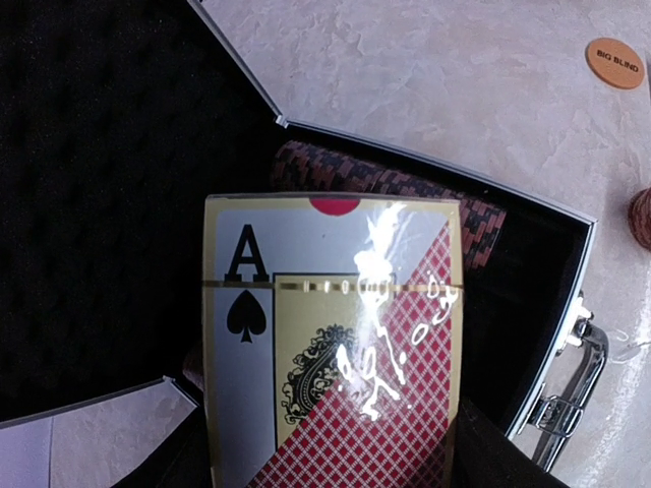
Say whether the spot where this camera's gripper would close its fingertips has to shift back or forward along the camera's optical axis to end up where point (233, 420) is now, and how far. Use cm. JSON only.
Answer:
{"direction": "back", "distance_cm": 1.7}

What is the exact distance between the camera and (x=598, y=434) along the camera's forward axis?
5.78 inches

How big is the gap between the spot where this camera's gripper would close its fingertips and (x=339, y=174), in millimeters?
137

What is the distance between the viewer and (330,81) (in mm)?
271

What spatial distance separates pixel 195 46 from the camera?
0.503ft

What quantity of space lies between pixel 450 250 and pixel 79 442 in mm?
456

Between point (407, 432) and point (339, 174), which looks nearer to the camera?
point (407, 432)

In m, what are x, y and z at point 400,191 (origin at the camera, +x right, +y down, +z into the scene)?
(0.038, -0.027, 0.181)

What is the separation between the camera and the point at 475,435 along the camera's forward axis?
0.071 metres

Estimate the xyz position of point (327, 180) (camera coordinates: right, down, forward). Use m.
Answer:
(0.000, -0.036, 0.200)

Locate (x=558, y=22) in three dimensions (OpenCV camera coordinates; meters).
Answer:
(0.183, -0.175, 0.204)

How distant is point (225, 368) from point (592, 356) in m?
0.196

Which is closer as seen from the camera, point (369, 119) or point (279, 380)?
point (279, 380)

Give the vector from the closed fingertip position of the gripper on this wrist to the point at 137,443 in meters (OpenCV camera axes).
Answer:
(-0.180, 0.138, 0.178)

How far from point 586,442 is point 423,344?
0.172 meters

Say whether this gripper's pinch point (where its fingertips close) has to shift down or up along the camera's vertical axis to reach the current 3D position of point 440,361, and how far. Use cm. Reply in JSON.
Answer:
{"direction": "up", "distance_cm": 2.2}

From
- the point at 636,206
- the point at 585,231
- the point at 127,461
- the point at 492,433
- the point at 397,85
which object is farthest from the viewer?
the point at 127,461

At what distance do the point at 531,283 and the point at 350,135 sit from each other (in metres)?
0.134

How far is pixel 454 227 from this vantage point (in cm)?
8.7

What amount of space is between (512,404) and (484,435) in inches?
2.96

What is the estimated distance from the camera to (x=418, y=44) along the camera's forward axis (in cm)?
24.8

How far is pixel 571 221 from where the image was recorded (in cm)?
13.4

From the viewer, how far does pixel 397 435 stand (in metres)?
0.078

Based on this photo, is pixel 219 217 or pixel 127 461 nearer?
pixel 219 217

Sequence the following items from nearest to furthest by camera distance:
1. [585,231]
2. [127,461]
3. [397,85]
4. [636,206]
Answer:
[585,231] < [636,206] < [397,85] < [127,461]

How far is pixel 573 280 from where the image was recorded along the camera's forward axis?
12.4 centimetres

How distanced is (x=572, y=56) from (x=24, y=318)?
37.1 centimetres
